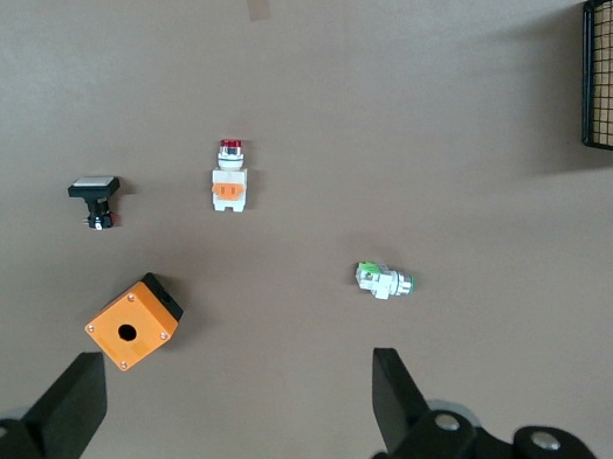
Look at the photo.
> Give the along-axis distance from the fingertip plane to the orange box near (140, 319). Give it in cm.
about 34.5 cm
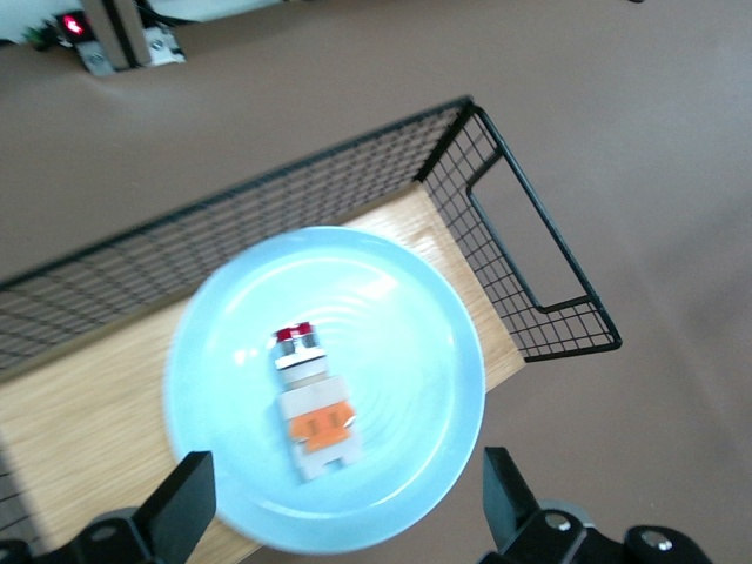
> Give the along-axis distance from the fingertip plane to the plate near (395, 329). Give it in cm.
about 14.5 cm
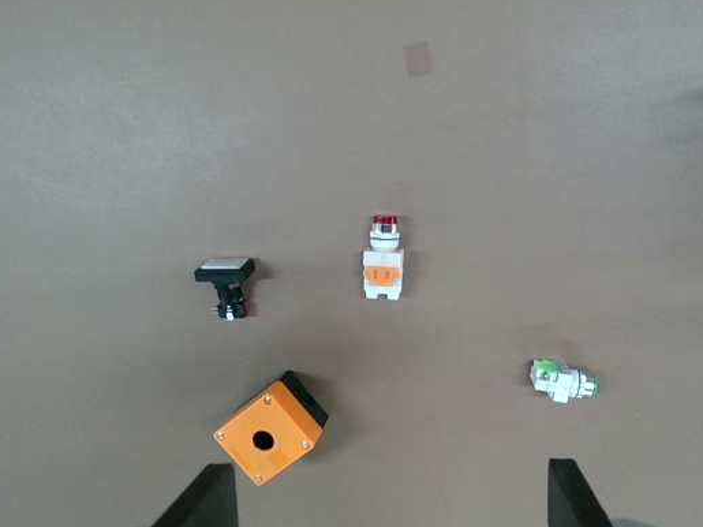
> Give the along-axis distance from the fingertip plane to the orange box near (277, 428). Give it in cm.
about 34.5 cm
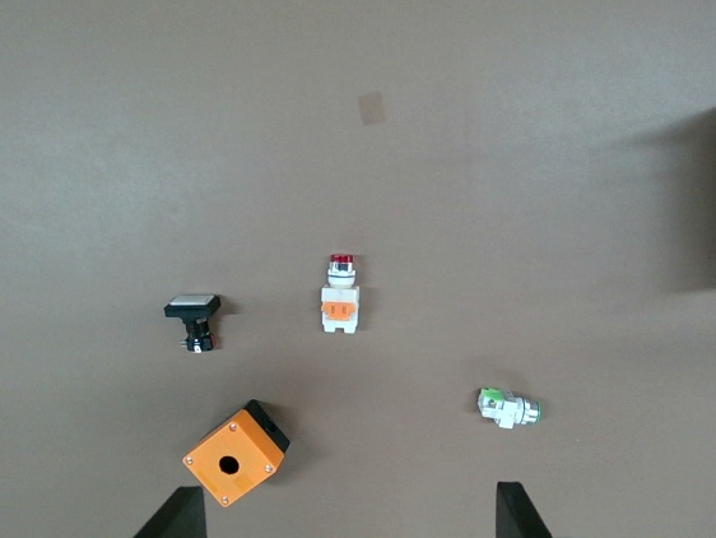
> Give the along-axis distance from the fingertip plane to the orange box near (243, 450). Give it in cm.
about 34.5 cm
